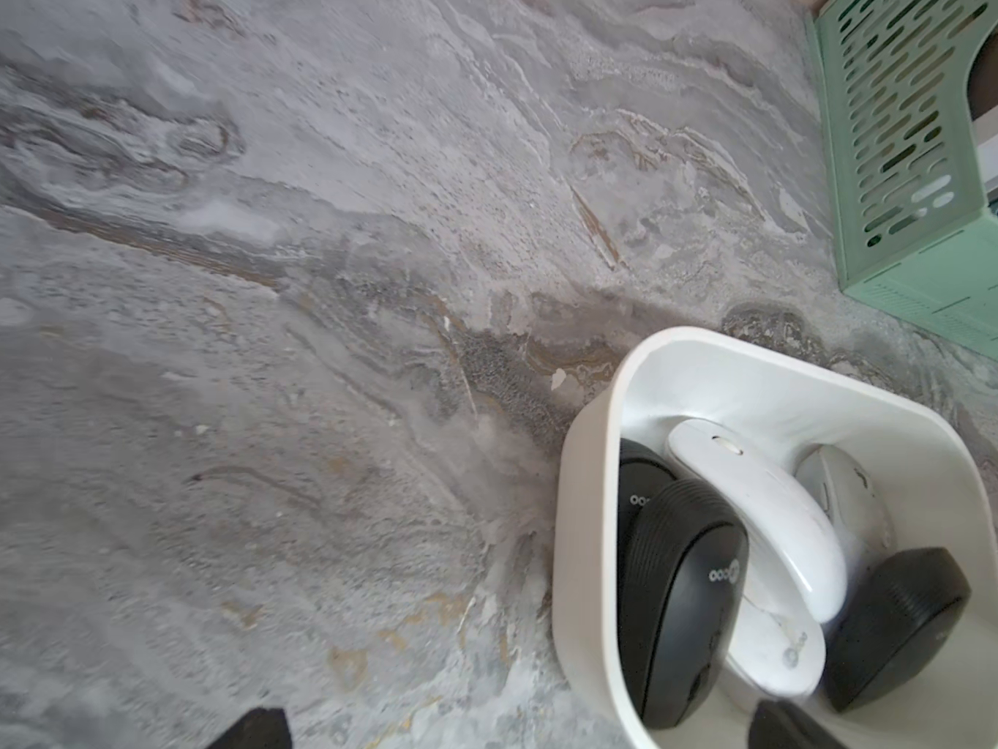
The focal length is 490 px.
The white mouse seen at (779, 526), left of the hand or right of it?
right
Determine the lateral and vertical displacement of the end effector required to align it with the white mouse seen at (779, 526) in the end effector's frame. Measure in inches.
4.5 in right, 1.6 in down
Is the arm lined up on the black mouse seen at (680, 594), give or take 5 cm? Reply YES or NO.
NO
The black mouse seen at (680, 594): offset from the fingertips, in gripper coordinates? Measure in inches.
2.3 in right, 1.6 in down, 2.9 in forward
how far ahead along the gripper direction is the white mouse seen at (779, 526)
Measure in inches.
4.5 in
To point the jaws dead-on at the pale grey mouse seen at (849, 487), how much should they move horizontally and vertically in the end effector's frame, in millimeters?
180 mm right, 54 mm down
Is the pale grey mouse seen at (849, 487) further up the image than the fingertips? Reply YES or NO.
YES
